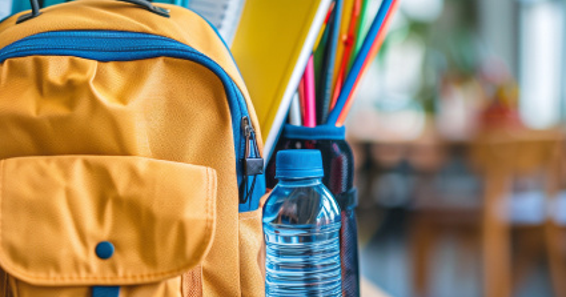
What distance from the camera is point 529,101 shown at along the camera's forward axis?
4.53 m

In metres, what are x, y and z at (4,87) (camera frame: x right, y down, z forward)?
(-0.25, -0.05, 0.57)

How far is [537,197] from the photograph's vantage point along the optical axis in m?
2.85

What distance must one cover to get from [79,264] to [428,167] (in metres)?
2.57

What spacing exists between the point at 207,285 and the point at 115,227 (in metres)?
0.10

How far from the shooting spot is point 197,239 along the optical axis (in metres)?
0.54

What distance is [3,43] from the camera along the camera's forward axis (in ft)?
1.90

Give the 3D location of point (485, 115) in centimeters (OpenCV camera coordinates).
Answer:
(86, -14, 280)

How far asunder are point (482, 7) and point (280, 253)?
479 centimetres

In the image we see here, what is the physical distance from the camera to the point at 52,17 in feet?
1.94

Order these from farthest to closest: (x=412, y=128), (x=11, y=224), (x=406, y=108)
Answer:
(x=406, y=108) → (x=412, y=128) → (x=11, y=224)

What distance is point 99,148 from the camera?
0.56 m

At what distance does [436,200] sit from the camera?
3.09m

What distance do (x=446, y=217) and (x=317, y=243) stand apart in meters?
2.46

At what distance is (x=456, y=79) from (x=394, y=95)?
3.07 m

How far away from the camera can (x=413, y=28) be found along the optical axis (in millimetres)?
5428

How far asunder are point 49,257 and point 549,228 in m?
2.44

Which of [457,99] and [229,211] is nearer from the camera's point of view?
[229,211]

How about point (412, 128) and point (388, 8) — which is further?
point (412, 128)

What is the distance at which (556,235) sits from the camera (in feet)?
8.54

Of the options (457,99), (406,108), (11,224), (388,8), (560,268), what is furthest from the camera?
(406,108)

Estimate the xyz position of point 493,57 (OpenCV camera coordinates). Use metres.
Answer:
(1.51, -0.65, 4.71)

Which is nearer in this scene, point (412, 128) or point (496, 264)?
point (496, 264)
